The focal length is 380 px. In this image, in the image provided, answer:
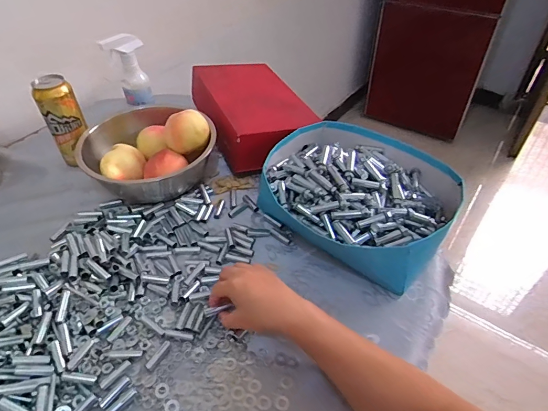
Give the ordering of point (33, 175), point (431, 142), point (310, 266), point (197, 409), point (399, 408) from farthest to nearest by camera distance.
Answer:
point (431, 142), point (33, 175), point (310, 266), point (197, 409), point (399, 408)

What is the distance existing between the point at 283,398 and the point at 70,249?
0.366 meters

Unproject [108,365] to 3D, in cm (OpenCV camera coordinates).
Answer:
(-20.7, 20.0, 46.8)

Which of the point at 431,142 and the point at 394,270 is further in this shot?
the point at 431,142

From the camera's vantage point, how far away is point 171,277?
1.827 ft

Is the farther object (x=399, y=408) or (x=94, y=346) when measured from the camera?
(x=94, y=346)

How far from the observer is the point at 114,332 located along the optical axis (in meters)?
0.494

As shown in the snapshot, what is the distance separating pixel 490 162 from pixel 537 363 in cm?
146.7

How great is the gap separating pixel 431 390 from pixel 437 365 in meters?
0.965

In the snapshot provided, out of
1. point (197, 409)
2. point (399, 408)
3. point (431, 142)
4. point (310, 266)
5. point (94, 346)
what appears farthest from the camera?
point (431, 142)

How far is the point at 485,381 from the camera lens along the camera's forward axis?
1180 millimetres

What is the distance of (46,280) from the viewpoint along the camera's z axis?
1.697 feet

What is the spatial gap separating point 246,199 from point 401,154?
28.3cm

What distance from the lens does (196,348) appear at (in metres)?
0.480

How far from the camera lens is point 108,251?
55.5 cm

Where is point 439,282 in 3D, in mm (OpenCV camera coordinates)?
(247, 115, 561)

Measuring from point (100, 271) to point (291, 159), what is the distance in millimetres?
343

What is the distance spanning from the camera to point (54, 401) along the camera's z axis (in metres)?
0.430

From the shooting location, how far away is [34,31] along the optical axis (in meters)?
0.841

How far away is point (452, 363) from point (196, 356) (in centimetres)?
105.7

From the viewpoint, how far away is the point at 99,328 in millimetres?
489

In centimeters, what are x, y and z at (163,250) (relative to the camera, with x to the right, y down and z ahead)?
(-17.5, 7.1, 59.4)

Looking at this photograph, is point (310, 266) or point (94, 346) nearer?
point (94, 346)
